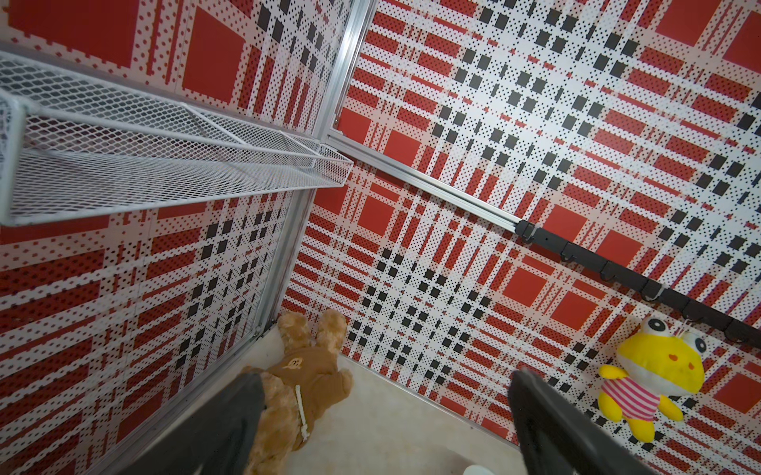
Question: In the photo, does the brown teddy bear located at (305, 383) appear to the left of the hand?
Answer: Yes

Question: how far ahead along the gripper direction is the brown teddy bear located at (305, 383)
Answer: About 22.9 cm along the axis.

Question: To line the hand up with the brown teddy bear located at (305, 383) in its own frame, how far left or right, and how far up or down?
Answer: You'd move 13.0 cm to the left and 31.9 cm down.

